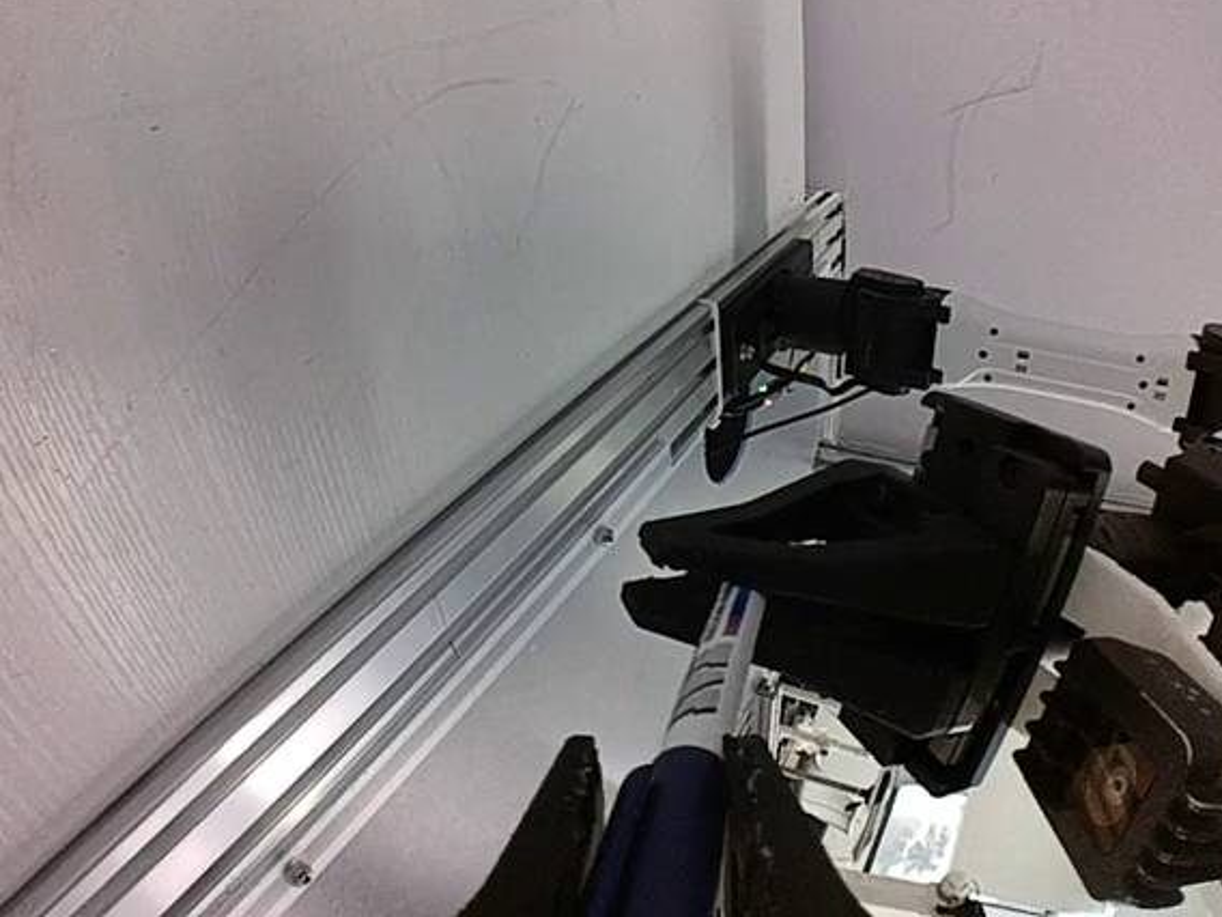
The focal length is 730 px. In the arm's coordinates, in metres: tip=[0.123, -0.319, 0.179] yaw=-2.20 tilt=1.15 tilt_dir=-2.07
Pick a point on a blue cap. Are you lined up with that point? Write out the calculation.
Blue cap: pixel (668, 831)
Where the gripper would land if lowered vertically: (102, 488)
Gap right in the picture ≈ -0.020 m (measured parallel to the ground, though from here the point appears right of the landing spot)
Gap up in the picture ≈ 0.012 m (measured parallel to the ground, though from here the point appears below the landing spot)
Picture right, in the arm's axes = (cos(yaw), sin(yaw)) = (cos(-2.20), sin(-2.20)) = (-0.589, -0.808)
Picture up, in the arm's axes = (-sin(yaw), cos(yaw)) = (0.808, -0.589)
Move = gap right × picture right + gap up × picture up = -0.020 × (-0.589, -0.808) + 0.012 × (0.808, -0.589) = (0.021, 0.009) m
New position = tip + move = (0.123, -0.319) + (0.021, 0.009) = (0.144, -0.310) m
Distance to move = √(0.021² + 0.009²) = 0.023 m
Lined up (within 0.02 m)? 0.023 ≥ 0.02, so no
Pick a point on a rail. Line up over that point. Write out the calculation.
Rail: pixel (431, 616)
Where the gripper would land if lowered vertically: (102, 488)
Gap right in the picture ≈ 0.113 m
Gap up in the picture ≈ -0.106 m
Picture right, in the arm's axes = (cos(yaw), sin(yaw)) = (cos(-2.20), sin(-2.20)) = (-0.589, -0.808)
Picture up, in the arm's axes = (-sin(yaw), cos(yaw)) = (0.808, -0.589)
Move = gap right × picture right + gap up × picture up = 0.113 × (-0.589, -0.808) + (-0.106) × (0.808, -0.589) = (-0.152, -0.029) m
New position = tip + move = (0.123, -0.319) + (-0.152, -0.029) = (-0.029, -0.348) m
Distance to move = √((-0.152)² + (-0.029)²) = 0.155 m
Lined up already (within 0.02 m)? 0.155 ≥ 0.02, so no
